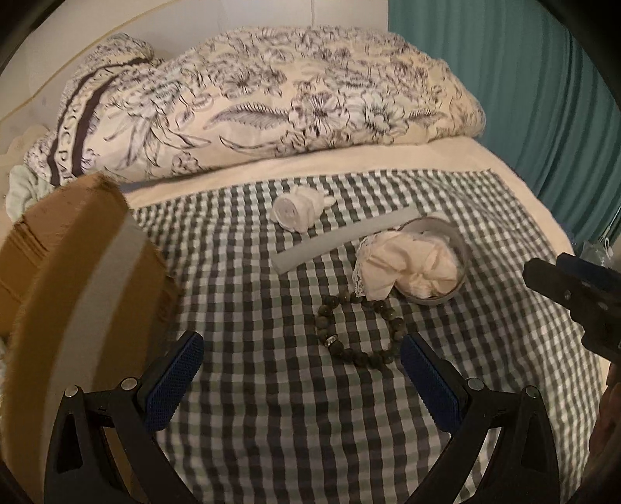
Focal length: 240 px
- Between point [256, 394] and point [298, 228], which is at greater depth?
- Probably point [298, 228].
- Check if point [429, 148] is closer to camera than point [276, 347].
- No
- Quick one: point [423, 258] nearer the lens than point [418, 187]?
- Yes
- Estimate the distance that separates point [418, 187] and point [298, 228]. Use millimeters.
- About 188 millimeters, straight-line.
- Estimate how far point [423, 258] lies from point [276, 347] in the physical scene. Use millimeters.
- Approximately 145 millimeters.
